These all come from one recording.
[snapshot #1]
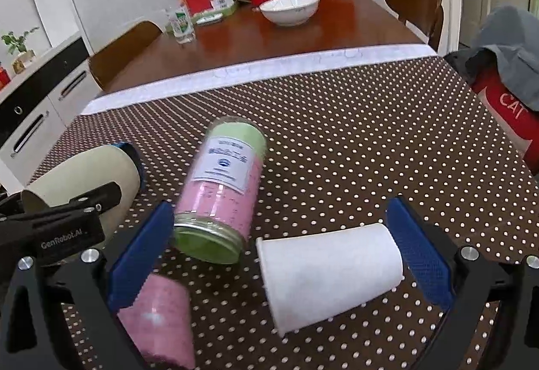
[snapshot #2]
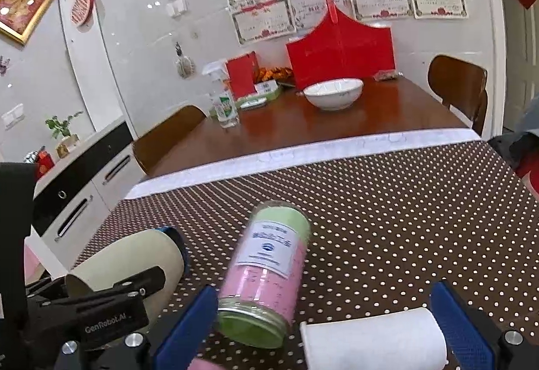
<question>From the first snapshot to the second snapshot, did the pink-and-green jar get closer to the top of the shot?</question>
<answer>No</answer>
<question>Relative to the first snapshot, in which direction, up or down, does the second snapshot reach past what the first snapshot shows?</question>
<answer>Up</answer>
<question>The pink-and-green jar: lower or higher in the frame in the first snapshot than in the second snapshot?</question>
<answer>Higher</answer>
